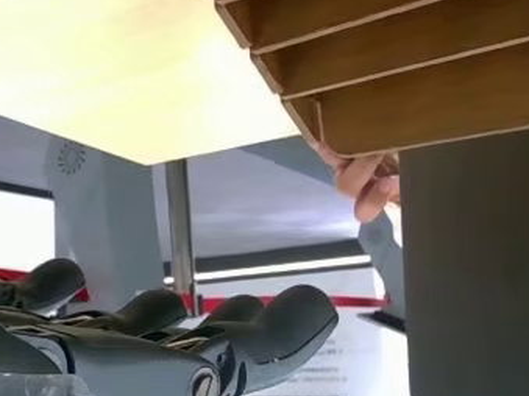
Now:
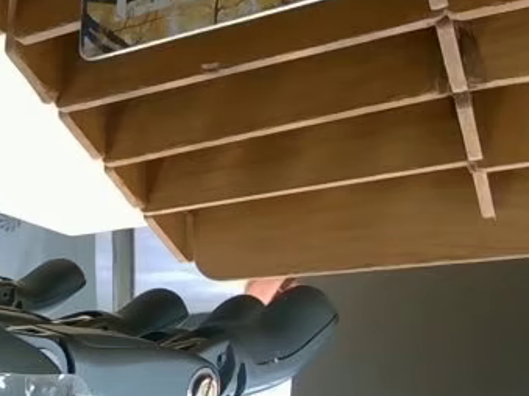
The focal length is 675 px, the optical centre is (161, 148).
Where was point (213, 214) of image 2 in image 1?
[341, 96]
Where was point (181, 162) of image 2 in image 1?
[314, 49]
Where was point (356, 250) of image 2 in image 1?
[479, 116]
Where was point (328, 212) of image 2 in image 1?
[450, 86]
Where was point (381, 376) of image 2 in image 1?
[491, 241]
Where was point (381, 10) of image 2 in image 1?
out of view
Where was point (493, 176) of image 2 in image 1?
out of view
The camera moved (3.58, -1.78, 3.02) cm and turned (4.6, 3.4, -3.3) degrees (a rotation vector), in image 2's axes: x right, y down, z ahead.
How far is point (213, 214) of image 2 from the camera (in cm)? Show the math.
Match in image 1: (341, 96)
Lens distortion: small
Corrected for the turn = (341, 96) rotated by (-4.6, -3.4, 3.3) degrees = (299, 160)
Disparity in x = 299 - 213 = 86 px
Pixels from centre = 299 - 161 = 138 px
Depth = (focal length × move right - pixels from centre × move ahead) / disparity = (675 × 3.58 - 138 × 3.02) / 86 = (2416.5 - 416.76) / 86 = 1999.74 / 86 = 23.3 cm
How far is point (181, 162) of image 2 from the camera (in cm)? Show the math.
Match in image 1: (314, 49)
Lens distortion: small
Corrected for the turn = (314, 49) rotated by (-4.6, -3.4, 3.3) degrees = (275, 112)
Disparity in x = 275 - 181 = 94 px
Pixels from centre = 275 - 161 = 114 px
Depth = (focal length × move right - pixels from centre × move ahead) / disparity = (675 × 3.58 - 114 × 3.02) / 94 = (2416.5 - 344.28) / 94 = 2072.22 / 94 = 22.0 cm
